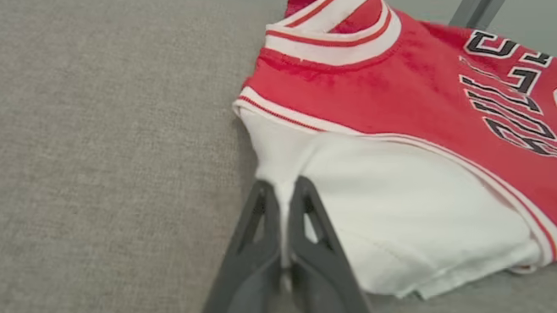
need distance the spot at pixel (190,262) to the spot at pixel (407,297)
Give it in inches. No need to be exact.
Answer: 3 in.
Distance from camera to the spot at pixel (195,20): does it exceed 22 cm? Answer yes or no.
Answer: Yes.
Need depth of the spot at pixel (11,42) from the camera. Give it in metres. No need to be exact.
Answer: 0.22 m.
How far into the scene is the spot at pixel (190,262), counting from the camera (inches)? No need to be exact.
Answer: 6 in.
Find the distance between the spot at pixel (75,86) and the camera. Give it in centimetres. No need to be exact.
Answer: 20 cm.
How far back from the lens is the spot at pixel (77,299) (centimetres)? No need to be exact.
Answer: 13 cm.
